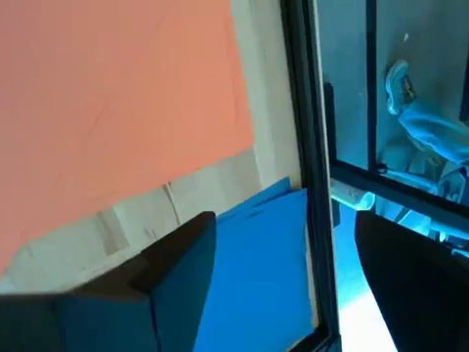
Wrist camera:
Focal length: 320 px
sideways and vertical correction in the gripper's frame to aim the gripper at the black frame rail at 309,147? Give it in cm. right by 4.1 centimeters, down by 3.2 centimeters
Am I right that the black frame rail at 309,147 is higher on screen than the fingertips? yes
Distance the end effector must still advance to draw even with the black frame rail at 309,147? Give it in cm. 22.6 centimeters
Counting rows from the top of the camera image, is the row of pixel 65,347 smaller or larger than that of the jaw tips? larger
